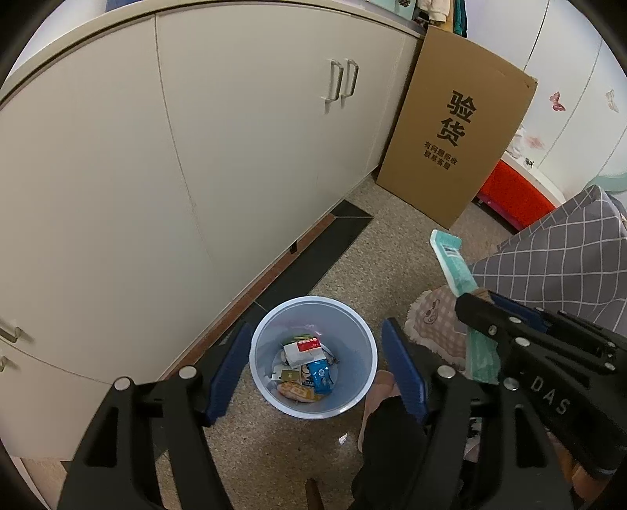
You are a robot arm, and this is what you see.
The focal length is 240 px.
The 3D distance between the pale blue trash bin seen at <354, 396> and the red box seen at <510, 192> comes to 1307 mm.
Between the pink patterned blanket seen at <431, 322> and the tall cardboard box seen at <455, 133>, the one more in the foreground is the pink patterned blanket.
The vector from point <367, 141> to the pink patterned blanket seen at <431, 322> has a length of 640 mm.
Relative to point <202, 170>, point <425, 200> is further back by 701 mm.
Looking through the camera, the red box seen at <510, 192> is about 961 mm away.
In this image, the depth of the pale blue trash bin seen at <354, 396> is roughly 402 mm.
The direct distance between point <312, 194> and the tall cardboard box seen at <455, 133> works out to 622 mm.
